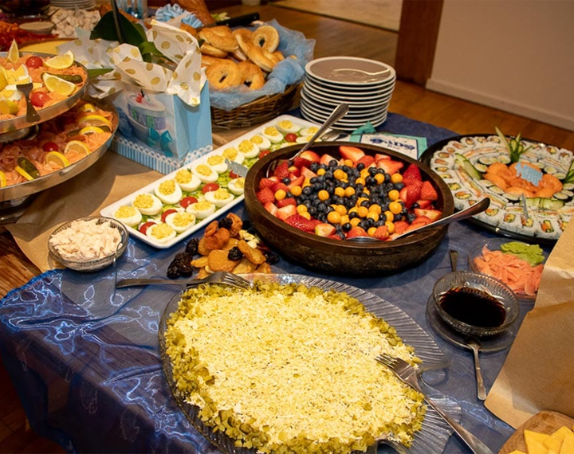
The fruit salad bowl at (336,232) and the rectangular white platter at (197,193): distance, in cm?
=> 33 centimeters
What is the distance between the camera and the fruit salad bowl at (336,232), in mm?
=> 1338 millimeters
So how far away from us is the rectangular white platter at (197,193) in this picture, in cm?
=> 152 centimeters
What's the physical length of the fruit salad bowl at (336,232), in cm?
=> 36 centimeters
